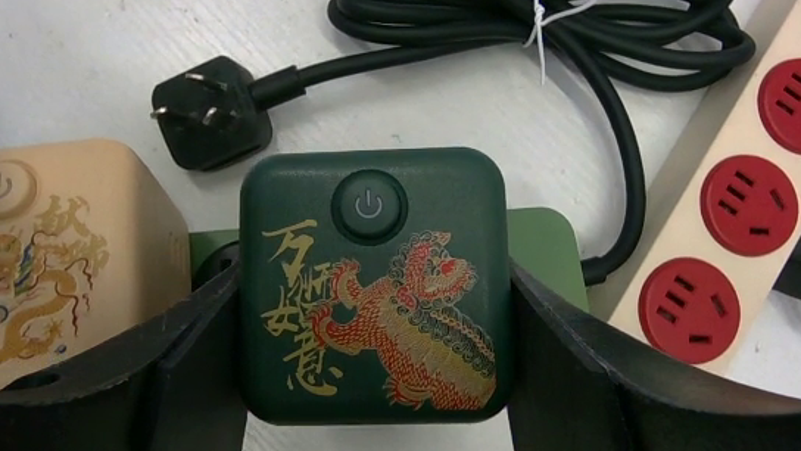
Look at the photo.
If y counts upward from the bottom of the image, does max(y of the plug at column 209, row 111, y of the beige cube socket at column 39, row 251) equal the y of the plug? Yes.
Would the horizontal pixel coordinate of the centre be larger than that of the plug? Yes.
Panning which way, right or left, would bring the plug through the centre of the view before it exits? Left.
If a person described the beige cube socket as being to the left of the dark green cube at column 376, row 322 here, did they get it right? Yes.
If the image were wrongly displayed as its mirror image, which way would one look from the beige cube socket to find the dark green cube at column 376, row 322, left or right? Left.
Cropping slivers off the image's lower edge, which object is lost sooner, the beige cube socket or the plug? The beige cube socket.
